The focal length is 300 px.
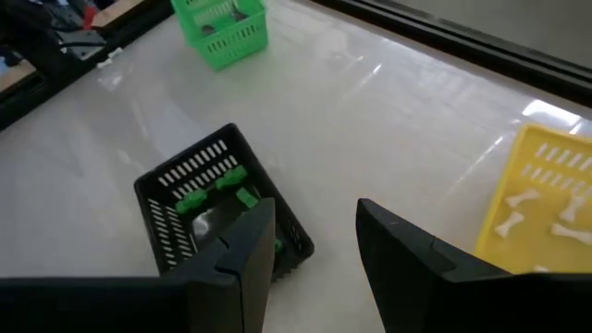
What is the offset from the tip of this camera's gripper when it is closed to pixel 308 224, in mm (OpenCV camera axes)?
(3, 38, 174)

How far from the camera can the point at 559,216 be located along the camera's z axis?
0.23m

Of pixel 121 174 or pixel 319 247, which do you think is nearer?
pixel 319 247

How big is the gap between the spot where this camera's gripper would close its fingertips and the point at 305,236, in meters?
0.12

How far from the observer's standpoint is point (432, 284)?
6.1 centimetres

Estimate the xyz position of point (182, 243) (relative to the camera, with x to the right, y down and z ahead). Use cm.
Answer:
(-10.3, 7.4, 27.7)

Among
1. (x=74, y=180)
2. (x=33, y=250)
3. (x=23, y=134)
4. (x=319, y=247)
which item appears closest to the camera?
(x=319, y=247)

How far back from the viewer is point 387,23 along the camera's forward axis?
0.40 m

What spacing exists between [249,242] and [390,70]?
1.132ft

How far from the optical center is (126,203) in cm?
34.1

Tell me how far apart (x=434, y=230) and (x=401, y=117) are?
4.99 inches

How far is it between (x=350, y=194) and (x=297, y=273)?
0.289ft

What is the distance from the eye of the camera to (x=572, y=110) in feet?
0.94

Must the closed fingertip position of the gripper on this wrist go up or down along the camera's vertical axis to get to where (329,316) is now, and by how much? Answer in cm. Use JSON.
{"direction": "down", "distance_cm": 10.3}

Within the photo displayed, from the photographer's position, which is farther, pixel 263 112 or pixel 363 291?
pixel 263 112

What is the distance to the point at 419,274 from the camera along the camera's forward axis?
0.216ft

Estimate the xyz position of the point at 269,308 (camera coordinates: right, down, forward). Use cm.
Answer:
(-2.0, 12.1, 25.1)

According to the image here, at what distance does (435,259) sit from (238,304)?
4.2 cm

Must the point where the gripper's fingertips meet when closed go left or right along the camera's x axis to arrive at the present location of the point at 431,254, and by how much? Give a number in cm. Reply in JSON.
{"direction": "right", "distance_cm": 2.0}

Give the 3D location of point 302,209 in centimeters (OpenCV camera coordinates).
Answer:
(0.9, 4.4, 29.3)

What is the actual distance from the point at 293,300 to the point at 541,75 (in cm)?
32.7

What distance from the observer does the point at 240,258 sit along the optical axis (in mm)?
65

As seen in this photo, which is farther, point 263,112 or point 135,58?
point 135,58

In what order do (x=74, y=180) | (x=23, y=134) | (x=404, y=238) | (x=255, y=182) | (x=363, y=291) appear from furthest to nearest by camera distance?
(x=23, y=134) > (x=74, y=180) > (x=255, y=182) > (x=363, y=291) > (x=404, y=238)

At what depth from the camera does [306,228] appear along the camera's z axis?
0.924 feet

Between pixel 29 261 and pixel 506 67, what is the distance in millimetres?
562

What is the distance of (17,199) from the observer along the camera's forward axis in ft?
1.25
